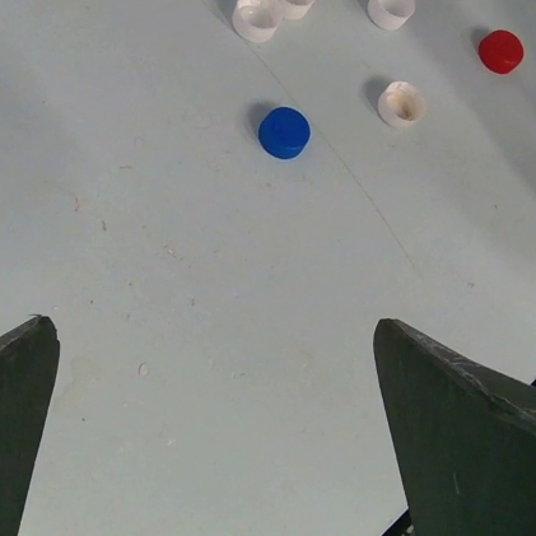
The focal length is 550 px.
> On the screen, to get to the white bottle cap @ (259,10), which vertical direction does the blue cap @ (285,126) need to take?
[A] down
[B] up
B
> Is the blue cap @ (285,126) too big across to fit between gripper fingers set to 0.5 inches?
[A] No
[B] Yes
B
